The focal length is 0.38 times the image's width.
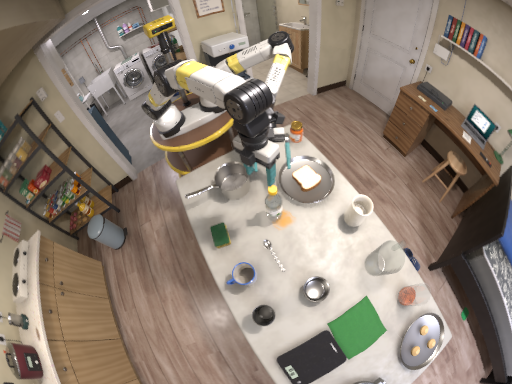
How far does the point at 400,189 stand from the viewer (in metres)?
1.595

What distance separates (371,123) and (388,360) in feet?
8.123

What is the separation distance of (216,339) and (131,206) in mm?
1615

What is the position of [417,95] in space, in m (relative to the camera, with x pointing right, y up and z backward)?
(1.544, 0.923, -1.236)

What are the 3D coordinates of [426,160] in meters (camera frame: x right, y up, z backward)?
(2.105, 0.389, -1.724)

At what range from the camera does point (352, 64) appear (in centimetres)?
220.4

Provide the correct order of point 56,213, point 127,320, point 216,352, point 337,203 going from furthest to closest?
1. point 56,213
2. point 127,320
3. point 216,352
4. point 337,203

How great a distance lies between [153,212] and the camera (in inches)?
70.45

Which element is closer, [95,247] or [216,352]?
[216,352]

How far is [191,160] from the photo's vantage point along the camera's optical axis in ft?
3.799

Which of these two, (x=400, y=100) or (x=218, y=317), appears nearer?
(x=218, y=317)

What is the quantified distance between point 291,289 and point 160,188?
1777mm

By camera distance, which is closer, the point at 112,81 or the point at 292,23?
the point at 292,23

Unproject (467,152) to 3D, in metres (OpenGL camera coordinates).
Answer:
(2.362, 0.441, -1.199)

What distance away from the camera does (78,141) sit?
1.304m

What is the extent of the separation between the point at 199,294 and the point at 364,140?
229.8 cm

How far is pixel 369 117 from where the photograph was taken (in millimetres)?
2158

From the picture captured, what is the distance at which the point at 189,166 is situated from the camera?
108.3cm

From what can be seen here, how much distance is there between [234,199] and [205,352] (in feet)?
4.128

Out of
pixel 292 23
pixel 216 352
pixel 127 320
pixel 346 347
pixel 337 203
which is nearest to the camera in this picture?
pixel 346 347

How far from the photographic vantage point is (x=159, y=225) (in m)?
1.707

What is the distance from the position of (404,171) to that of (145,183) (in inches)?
115.36

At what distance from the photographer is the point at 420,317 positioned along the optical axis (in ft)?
1.580
